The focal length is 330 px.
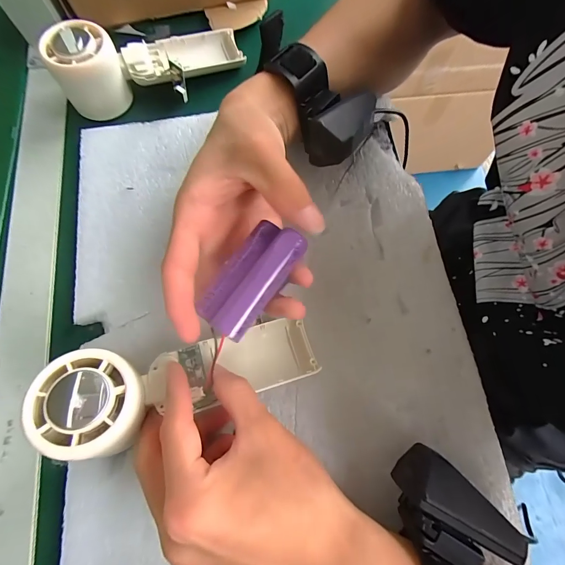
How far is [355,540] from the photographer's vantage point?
0.499 ft

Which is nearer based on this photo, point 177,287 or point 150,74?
point 177,287

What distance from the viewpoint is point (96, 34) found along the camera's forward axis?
0.888ft

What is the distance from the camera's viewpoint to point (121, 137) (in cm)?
29.2

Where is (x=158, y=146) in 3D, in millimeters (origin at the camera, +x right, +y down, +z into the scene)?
(-109, -119, 289)

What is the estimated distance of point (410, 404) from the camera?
22.2cm

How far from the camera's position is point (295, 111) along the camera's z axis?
0.766ft

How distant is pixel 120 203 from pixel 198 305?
15.2cm

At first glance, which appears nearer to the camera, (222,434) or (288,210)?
(288,210)

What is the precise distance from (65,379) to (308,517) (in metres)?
0.142

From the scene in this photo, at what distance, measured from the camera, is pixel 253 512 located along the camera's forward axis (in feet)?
0.484

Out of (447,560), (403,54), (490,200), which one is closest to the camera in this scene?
(447,560)

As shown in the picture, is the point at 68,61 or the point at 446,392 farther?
the point at 68,61

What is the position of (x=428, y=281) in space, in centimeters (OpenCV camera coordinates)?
(11.0, -0.1, 24.8)

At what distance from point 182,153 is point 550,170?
26.8cm

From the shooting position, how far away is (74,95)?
11.28 inches

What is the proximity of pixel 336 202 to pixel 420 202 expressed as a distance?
0.068 m

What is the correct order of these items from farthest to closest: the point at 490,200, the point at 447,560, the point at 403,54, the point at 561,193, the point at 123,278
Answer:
the point at 490,200
the point at 403,54
the point at 123,278
the point at 561,193
the point at 447,560

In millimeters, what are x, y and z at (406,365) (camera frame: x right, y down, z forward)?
(87, 58, 230)

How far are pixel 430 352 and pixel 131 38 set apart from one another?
41.2cm

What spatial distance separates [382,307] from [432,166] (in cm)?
103.9

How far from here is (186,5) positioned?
0.343m

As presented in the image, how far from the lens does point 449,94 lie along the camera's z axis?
81.4 cm
